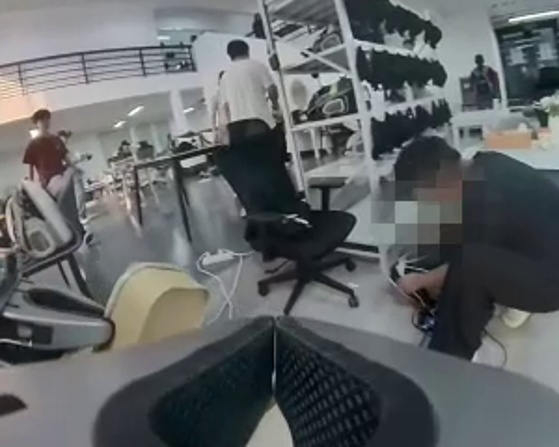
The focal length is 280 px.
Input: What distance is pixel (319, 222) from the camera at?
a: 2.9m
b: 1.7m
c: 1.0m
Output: b
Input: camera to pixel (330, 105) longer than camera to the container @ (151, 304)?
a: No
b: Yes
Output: b
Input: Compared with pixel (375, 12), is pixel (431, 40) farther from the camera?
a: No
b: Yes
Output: b
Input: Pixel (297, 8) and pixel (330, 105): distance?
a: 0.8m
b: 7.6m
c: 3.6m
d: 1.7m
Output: a
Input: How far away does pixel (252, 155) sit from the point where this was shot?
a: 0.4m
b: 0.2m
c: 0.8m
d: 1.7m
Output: d
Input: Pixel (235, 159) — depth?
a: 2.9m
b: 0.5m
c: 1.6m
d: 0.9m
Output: c
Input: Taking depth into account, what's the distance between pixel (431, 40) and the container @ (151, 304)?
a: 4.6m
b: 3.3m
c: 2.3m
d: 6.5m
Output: b
